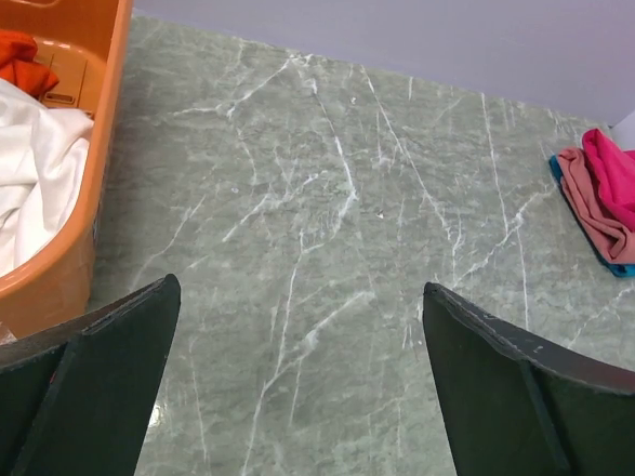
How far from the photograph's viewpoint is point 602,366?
0.262 feet

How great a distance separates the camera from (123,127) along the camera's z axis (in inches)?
18.01

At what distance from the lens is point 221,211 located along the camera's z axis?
1.459ft

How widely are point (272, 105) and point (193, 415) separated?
15.16 inches

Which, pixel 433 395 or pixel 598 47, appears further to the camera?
pixel 598 47

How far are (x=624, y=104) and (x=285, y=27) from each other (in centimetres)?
69.7

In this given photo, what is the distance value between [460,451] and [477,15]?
680 mm

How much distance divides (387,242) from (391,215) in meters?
0.042

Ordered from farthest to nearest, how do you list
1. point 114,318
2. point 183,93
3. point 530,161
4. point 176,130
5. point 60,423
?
point 530,161, point 183,93, point 176,130, point 114,318, point 60,423

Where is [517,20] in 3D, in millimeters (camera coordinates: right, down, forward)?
(307, -334, 644)

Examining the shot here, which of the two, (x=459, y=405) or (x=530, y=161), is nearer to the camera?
(x=459, y=405)

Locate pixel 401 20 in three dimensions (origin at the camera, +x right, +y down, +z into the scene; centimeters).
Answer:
(12.4, -32.1, 62.0)

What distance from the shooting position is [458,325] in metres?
0.112

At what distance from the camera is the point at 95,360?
0.094m

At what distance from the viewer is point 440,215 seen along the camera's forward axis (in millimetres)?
556

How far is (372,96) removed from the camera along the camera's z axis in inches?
25.09

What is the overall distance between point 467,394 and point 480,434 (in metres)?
0.011

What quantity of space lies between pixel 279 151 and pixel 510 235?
1.096ft

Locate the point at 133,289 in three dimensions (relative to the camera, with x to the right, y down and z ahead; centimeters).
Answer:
(-16.3, 4.6, 37.3)

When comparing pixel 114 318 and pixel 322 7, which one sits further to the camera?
pixel 322 7

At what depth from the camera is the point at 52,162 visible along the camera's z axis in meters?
0.274

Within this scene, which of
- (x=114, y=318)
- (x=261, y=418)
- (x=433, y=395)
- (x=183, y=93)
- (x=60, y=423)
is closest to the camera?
(x=60, y=423)

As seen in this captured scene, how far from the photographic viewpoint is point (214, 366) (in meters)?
0.362
